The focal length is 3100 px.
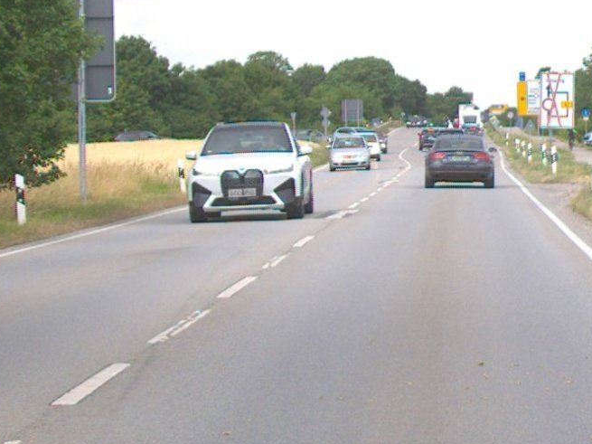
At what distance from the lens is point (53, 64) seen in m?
53.5

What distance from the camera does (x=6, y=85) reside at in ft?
174

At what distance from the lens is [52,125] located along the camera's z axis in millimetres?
55523

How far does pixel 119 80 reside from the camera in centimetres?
6584

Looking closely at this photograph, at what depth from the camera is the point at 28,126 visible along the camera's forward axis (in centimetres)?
5557

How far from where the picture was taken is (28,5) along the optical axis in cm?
5304

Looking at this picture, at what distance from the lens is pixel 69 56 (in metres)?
53.8

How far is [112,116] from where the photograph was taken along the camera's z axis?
65509mm

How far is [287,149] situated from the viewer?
53.8 metres
